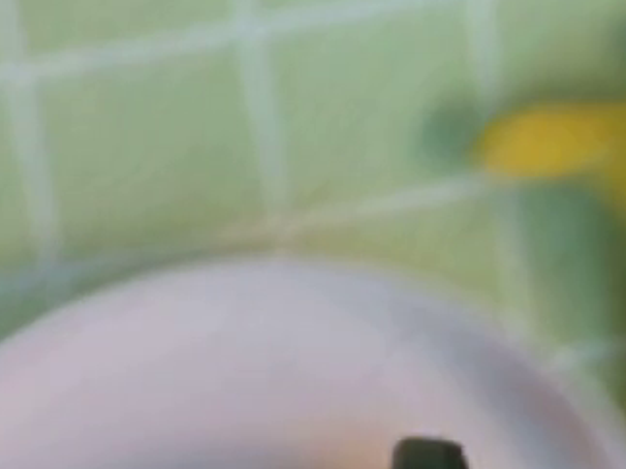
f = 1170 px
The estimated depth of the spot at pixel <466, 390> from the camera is 25 centimeters.
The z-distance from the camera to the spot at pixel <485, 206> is 25 centimeters.
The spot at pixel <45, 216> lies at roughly 25 centimeters from the camera.
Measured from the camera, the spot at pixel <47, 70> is 25 centimeters away.
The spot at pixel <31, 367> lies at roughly 24 centimeters from the camera.
